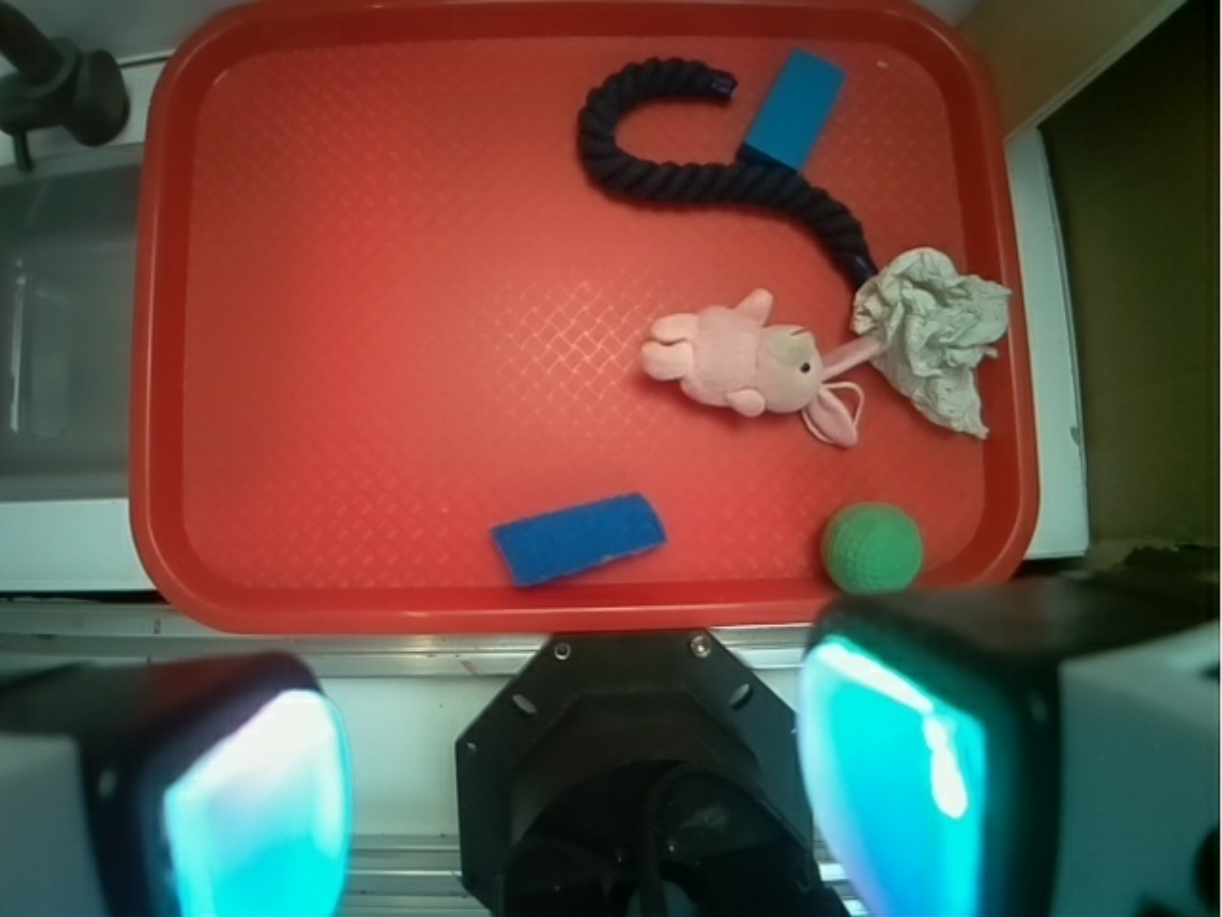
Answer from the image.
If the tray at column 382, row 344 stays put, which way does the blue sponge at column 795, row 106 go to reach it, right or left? Left
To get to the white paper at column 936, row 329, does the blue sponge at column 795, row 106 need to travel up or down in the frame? Down
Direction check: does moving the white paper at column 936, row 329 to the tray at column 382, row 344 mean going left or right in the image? Left
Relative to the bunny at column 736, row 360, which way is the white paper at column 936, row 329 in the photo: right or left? Right
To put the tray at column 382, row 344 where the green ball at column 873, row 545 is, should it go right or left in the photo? Right
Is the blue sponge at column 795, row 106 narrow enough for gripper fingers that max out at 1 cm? No
